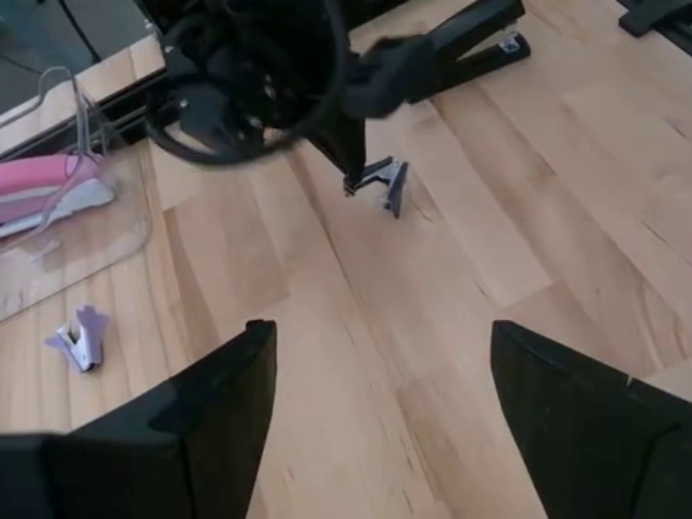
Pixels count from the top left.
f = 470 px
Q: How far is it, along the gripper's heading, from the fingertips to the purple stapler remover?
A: 25.2 centimetres
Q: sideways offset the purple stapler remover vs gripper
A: 23.9 centimetres left
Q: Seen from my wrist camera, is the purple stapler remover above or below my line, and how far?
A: 14.9 centimetres down
